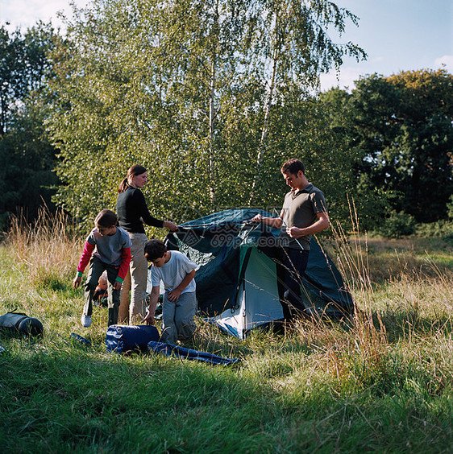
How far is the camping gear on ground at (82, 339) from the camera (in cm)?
392.0
